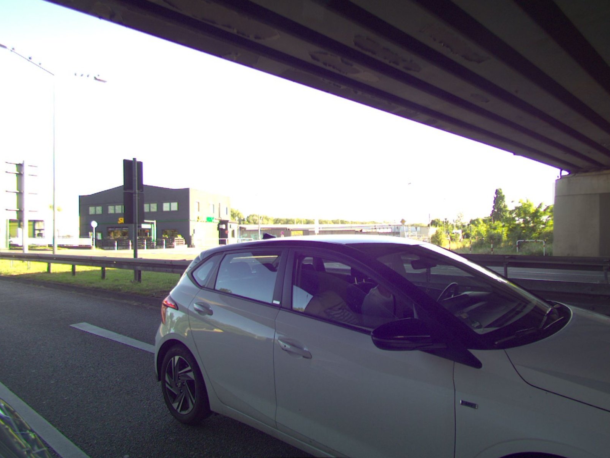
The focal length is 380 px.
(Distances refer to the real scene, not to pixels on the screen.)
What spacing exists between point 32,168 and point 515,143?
25194mm

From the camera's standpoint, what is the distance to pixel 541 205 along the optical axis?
158 ft

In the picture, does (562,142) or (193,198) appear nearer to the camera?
(562,142)

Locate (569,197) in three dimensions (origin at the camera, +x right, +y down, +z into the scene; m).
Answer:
(14.72, -1.68, 20.93)

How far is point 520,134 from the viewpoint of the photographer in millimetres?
13817

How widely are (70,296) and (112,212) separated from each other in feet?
154

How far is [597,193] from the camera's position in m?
20.1

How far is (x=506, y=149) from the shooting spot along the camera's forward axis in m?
16.1

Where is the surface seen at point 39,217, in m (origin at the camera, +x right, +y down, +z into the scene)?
(-15.17, -0.63, 21.94)

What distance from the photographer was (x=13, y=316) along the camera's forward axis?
23.8 ft

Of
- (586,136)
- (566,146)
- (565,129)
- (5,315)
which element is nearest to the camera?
(5,315)

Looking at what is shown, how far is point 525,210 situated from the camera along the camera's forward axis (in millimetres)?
48352

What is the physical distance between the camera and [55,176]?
19.5 meters

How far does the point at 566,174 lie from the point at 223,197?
4397 cm

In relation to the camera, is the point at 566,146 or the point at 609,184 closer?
the point at 566,146

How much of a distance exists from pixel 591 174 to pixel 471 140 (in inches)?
426

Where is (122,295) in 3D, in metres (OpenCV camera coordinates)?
(-4.20, 1.48, 8.83)

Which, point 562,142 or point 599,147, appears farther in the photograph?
point 599,147

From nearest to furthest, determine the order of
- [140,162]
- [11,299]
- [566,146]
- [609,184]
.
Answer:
[11,299] < [140,162] < [566,146] < [609,184]

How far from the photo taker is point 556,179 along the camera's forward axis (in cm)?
2166

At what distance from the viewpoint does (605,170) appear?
65.9ft

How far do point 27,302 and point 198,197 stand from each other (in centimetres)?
4201

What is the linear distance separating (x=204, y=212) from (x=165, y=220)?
5032mm
